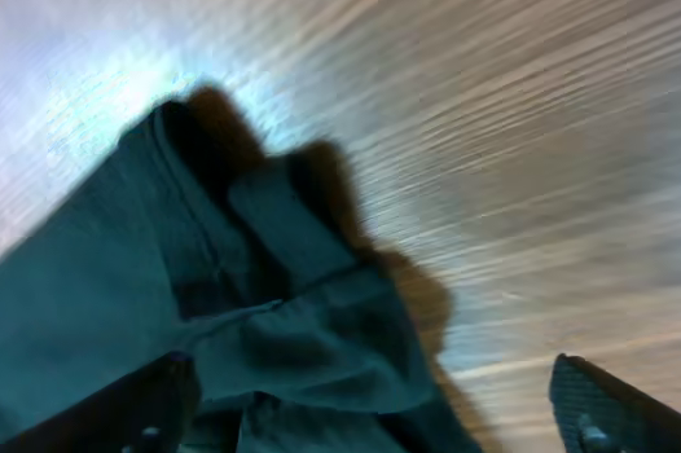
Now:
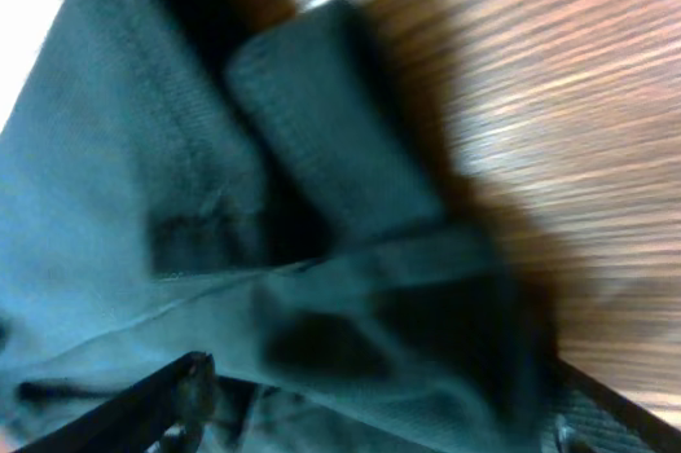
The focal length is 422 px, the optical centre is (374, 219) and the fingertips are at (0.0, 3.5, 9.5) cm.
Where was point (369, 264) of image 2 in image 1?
[317, 296]
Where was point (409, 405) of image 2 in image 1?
[351, 379]
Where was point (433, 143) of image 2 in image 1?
[346, 224]
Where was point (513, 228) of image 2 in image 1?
[397, 265]
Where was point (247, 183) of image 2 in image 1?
[239, 255]
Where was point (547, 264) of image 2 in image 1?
[419, 283]
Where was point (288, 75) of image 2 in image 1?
[266, 194]
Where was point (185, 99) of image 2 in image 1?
[201, 210]
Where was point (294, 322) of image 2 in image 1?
[274, 339]
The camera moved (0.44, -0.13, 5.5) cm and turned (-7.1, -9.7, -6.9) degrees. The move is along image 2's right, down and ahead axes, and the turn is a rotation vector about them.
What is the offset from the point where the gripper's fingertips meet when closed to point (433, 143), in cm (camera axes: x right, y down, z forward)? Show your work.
Match in image 1: (346, 224)
Lens distortion: small
Corrected for the turn = (346, 224) rotated by (7.1, 9.7, 6.9) degrees = (420, 172)
Shift in y = 172 - 143 = 29 px
Pixels from centre = 172 - 219 = -47 px
Depth = (focal length · move down - pixels from centre · move ahead) / shift = (422 · (-0.13) - (-47) · 5.5) / 29 = (-54.86 - (-258.5)) / 29 = 203.64 / 29 = 7.0 cm
Right of the camera = (x - centre x) · depth / focal length = (433 - 374) · 7.0 / 422 = 1.0 cm
Down from the camera = (y - centre y) · depth / focal length = (143 - 219) · 7.0 / 422 = -1.3 cm
Offset = (right, down, depth) - fingertips = (1.0, -1.3, 7.0) - (0.0, 3.5, 9.5) = (1.0, -4.8, -2.5) cm
Between the fingers? no
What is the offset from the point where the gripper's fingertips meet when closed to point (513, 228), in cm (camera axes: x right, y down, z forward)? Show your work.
Match in image 1: (397, 265)
Lens distortion: small
Corrected for the turn = (397, 265) rotated by (7.1, 9.7, 6.9) degrees = (467, 220)
Shift in x = 467 - 513 = -46 px
Pixels from centre = 467 - 374 = 93 px
Depth = (focal length · move right - pixels from centre · move ahead) / shift = (422 · 0.44 - 93 · 5.5) / (-46) = (185.68 - 511.5) / (-46) = -325.82 / (-46) = 7.1 cm
Right of the camera = (x - centre x) · depth / focal length = (513 - 374) · 7.1 / 422 = 2.3 cm
Down from the camera = (y - centre y) · depth / focal length = (228 - 219) · 7.1 / 422 = 0.2 cm
Offset = (right, down, depth) - fingertips = (2.3, 0.2, 7.1) - (0.0, 3.5, 9.5) = (2.3, -3.3, -2.4) cm
Between the fingers? no
